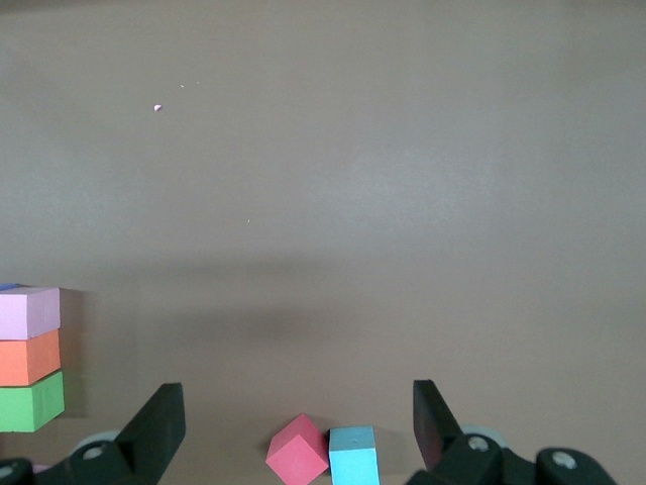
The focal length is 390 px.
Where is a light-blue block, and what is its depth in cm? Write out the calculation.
Pixel: (353, 452)
Edges: (330, 457), (375, 455)
Size in the image = sqrt((375 - 330)^2 + (457 - 455)^2) = 45 px
True size: about 5.9 cm
Depth = focal length * true size / size in the image = 390 * 5.9 / 45 = 51.1 cm
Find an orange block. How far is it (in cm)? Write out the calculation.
Pixel: (27, 361)
Edges: (28, 339), (31, 384)
Size in the image = sqrt((31 - 28)^2 + (384 - 339)^2) = 45 px
True size: about 5.9 cm
Depth = focal length * true size / size in the image = 390 * 5.9 / 45 = 51.1 cm
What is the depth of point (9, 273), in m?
0.561
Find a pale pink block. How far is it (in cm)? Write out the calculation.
Pixel: (30, 310)
Edges: (30, 288), (30, 337)
Size in the image = 337 - 288 = 49 px
True size: about 6.6 cm
Depth = focal length * true size / size in the image = 390 * 6.6 / 49 = 52.5 cm
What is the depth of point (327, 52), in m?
0.528
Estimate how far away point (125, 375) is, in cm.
56.4
